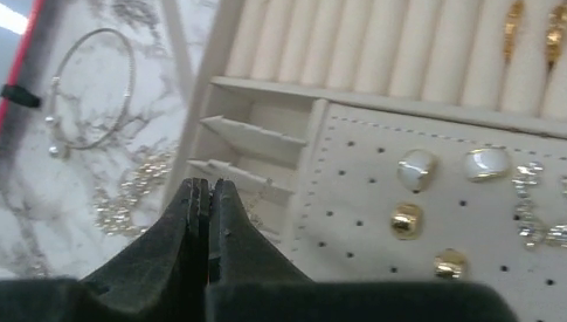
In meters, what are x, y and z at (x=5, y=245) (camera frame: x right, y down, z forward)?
(-0.258, 0.079, 0.451)

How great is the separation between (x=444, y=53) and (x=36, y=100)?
15.54 inches

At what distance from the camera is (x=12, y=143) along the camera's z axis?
0.47 m

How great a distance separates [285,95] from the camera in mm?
221

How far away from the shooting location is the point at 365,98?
0.652ft

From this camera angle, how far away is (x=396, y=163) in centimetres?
18.9

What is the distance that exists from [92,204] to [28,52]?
20.5cm

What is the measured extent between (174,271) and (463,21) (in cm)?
15.5

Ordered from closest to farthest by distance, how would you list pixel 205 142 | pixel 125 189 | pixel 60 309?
pixel 60 309, pixel 205 142, pixel 125 189

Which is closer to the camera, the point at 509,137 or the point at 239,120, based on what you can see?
the point at 509,137

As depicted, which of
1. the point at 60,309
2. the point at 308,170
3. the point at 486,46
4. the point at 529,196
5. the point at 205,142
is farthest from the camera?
the point at 205,142

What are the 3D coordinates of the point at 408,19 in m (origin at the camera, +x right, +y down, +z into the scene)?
(0.049, -0.057, 0.204)

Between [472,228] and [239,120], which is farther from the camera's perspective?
[239,120]

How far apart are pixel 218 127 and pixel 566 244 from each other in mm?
146

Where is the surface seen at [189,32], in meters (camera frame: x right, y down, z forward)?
(-0.070, -0.095, 0.366)

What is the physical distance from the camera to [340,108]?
20.6 cm

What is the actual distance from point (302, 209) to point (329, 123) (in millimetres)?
36

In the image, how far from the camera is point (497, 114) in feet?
0.57

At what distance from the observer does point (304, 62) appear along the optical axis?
228 millimetres

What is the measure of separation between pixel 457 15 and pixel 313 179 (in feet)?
0.27

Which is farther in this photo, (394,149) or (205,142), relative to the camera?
(205,142)

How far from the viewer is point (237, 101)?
0.25 meters

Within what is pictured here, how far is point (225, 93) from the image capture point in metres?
0.25
